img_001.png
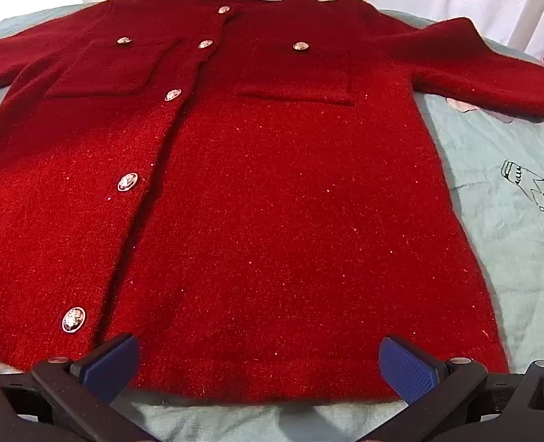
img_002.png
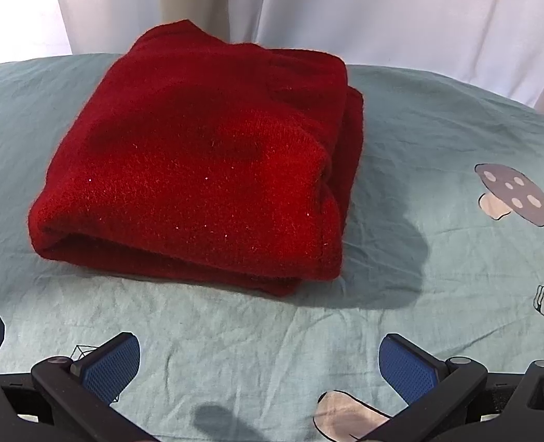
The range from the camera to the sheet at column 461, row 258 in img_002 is 306 mm.
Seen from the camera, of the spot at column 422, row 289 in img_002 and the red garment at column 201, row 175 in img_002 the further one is the spot at column 422, row 289 in img_002.
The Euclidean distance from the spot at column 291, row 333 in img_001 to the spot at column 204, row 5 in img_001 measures 470 mm.
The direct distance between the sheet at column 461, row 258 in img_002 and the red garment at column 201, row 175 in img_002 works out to 225 mm.
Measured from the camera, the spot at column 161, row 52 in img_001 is 367 mm away.
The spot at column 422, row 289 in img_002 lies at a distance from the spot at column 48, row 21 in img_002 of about 666 mm.
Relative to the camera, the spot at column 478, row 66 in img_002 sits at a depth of 513 mm.
